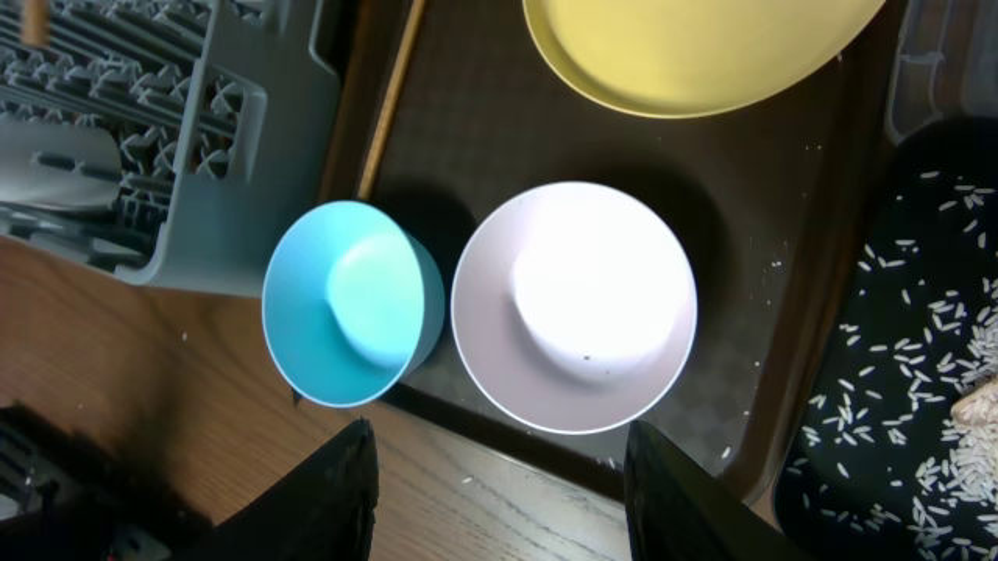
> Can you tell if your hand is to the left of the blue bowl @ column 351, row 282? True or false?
false
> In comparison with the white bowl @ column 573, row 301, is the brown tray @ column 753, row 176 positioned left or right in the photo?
right
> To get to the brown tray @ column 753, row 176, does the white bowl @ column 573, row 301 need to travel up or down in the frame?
up
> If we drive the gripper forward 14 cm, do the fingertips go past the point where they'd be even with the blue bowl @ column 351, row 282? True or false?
false
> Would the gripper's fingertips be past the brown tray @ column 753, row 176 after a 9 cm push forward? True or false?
false
